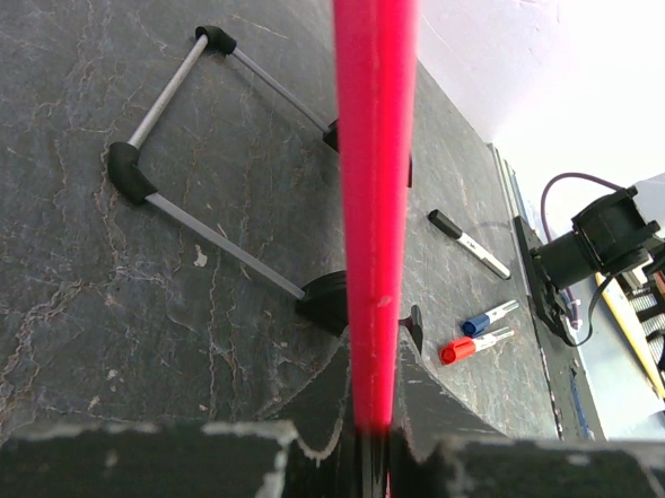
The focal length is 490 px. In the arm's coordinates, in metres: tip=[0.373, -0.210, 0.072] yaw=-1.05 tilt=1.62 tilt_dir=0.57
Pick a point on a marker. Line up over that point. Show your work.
Marker: pixel (440, 220)
Spot straight below the gripper: (241, 412)
Offset right in the picture ≈ 0.159 m
Offset up in the picture ≈ 0.249 m
Picture right, in the arm's axes = (cos(yaw), sin(yaw)) = (cos(-1.05), sin(-1.05)) = (0.498, -0.867)
Picture up, in the arm's axes = (-sin(yaw), cos(yaw)) = (0.867, 0.498)
Move = offset right · picture right + offset up · picture up = 0.159 · (0.498, -0.867) + 0.249 · (0.867, 0.498) = (0.295, -0.014) m
Target = tip + move = (0.373, -0.210) + (0.295, -0.014) = (0.668, -0.224) m
Length of the move = √(0.295² + (-0.014)²) = 0.295 m
Lined up before the move (within 0.02 m)? 0.295 ≥ 0.02, so no
